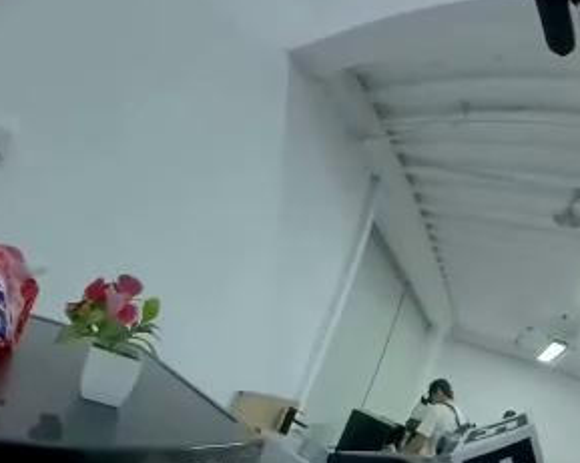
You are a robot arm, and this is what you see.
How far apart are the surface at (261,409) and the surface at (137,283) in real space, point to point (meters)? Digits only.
1.54
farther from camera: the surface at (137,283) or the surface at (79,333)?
surface at (137,283)
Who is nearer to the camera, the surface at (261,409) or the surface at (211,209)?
surface at (211,209)
